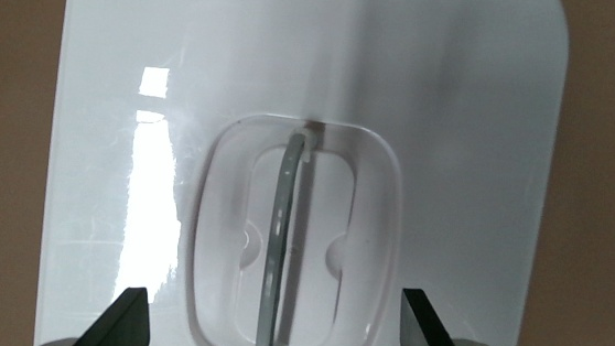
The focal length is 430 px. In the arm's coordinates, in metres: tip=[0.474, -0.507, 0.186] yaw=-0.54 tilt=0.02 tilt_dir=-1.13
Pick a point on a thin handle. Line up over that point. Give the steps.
Thin handle: pixel (303, 140)
Going straight down, the gripper lands at: (279, 270)
Error right in the image: about 0.012 m
Error up in the image: about 0.057 m
Image right, in the arm's axes = (cos(yaw), sin(yaw)) = (cos(-0.54), sin(-0.54)) = (0.858, -0.514)
Image up, in the arm's axes = (-sin(yaw), cos(yaw)) = (0.514, 0.858)
Move = error right * image right + error up * image up = 0.012 * (0.858, -0.514) + 0.057 * (0.514, 0.858) = (0.040, 0.043) m
Target = tip + move = (0.474, -0.507) + (0.040, 0.043) = (0.514, -0.464) m
Distance to move = sqrt(0.040^2 + 0.043^2) = 0.059 m
Lined up before the move (within 0.02 m)? 0.059 >= 0.02, so no
